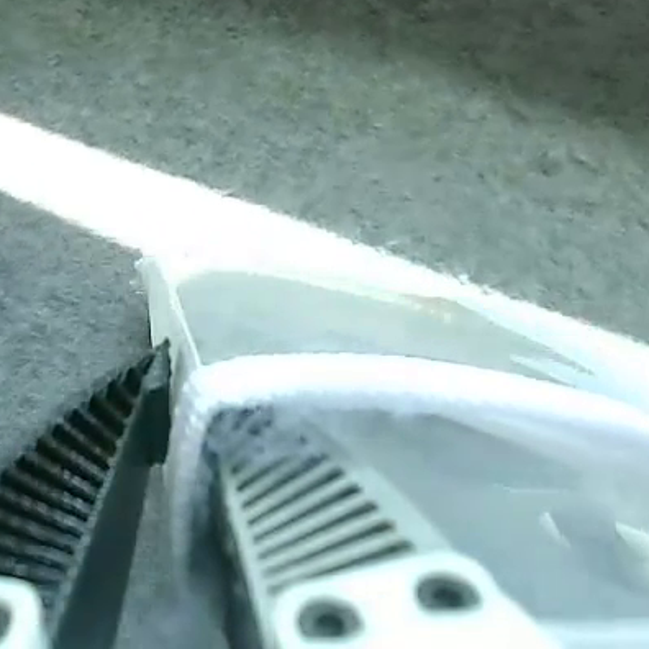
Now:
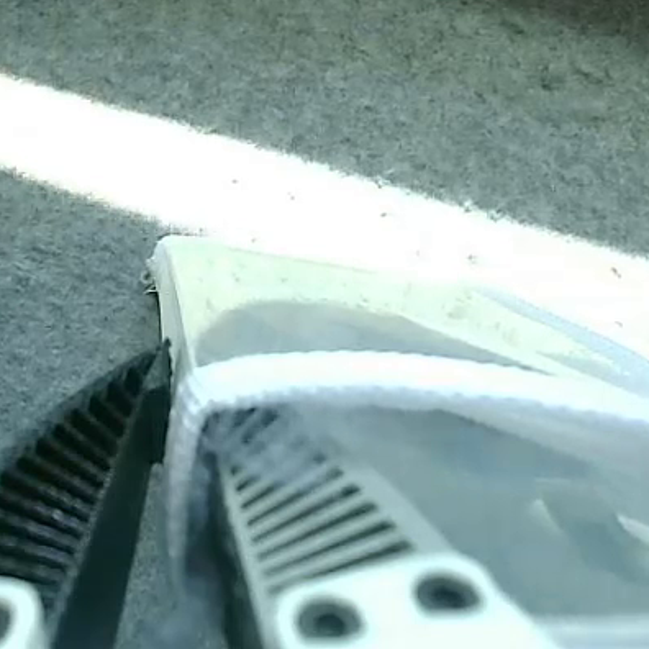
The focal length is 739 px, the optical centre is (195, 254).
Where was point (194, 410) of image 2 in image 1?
moved
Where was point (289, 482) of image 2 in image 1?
moved
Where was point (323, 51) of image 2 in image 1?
[339, 125]
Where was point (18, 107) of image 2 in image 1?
[48, 160]
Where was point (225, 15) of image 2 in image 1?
[248, 86]
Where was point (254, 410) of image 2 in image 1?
moved
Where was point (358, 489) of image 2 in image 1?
on the gripper
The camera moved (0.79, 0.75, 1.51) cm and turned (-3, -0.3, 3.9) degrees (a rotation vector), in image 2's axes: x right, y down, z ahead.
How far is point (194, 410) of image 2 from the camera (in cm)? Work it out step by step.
In image 1: it moved, so can't triangulate
Depth by eye ≈ 10.2 cm
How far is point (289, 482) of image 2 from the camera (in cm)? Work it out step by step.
In image 1: it moved, so can't triangulate
Depth by eye ≈ 9.5 cm
